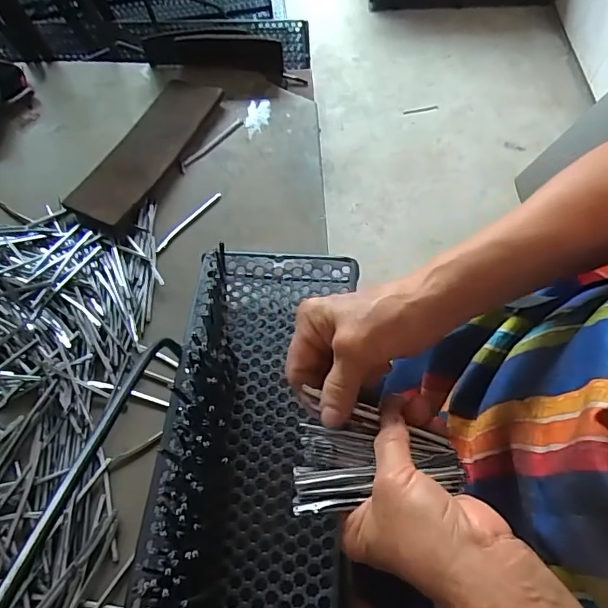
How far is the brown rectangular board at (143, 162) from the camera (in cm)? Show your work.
Opposite edges: (210, 86), (90, 219)
Real size ≈ 22.5 cm
Size in the image = √((210 − 90)² + (219 − 86)²) = 179 px
Focal length ≈ 490 px
Distance = focal length × real size / size in the image = 490 × 22.5 / 179 = 61.6 cm
